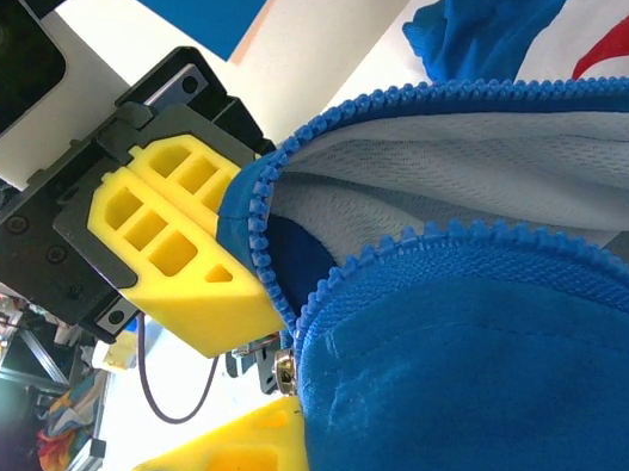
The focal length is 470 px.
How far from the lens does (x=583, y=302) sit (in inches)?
2.47

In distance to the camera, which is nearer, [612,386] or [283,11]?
[612,386]

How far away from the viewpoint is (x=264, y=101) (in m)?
0.697

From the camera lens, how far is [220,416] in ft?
1.695

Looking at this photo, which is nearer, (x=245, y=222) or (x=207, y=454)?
(x=207, y=454)

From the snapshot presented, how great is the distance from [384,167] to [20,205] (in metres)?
0.108

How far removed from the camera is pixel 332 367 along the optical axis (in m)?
0.063

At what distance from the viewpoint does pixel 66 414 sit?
55.96 inches

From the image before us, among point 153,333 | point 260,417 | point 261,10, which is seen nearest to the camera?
point 260,417

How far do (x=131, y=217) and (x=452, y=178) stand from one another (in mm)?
81

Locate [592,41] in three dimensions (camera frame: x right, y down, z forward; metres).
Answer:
(0.191, -0.134, 0.329)

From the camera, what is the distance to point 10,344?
3364 millimetres

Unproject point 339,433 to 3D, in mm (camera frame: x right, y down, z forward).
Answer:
(3, 24, 56)

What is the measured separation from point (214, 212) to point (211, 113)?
0.241 ft

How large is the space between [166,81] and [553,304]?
151mm

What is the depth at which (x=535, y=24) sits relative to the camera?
1.226 ft

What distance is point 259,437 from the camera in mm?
73
